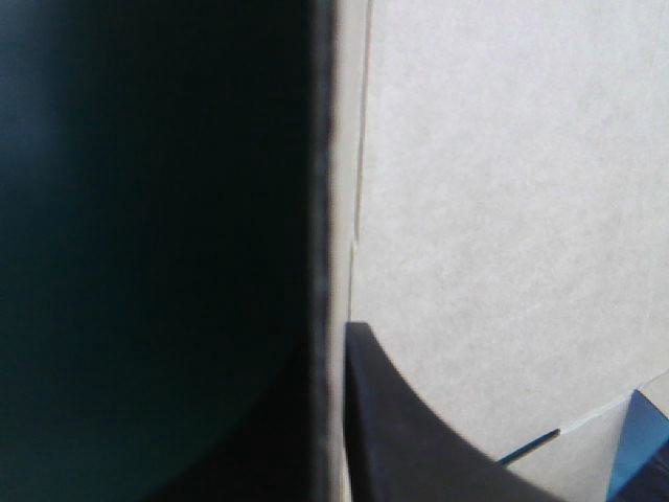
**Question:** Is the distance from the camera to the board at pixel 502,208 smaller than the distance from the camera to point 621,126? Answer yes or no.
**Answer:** yes

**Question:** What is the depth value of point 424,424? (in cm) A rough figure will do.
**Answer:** 8

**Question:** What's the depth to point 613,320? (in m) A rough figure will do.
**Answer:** 0.26

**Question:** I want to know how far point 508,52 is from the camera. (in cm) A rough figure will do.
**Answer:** 16

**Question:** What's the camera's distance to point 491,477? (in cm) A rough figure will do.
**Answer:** 6

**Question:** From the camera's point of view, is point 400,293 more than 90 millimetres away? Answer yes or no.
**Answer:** yes

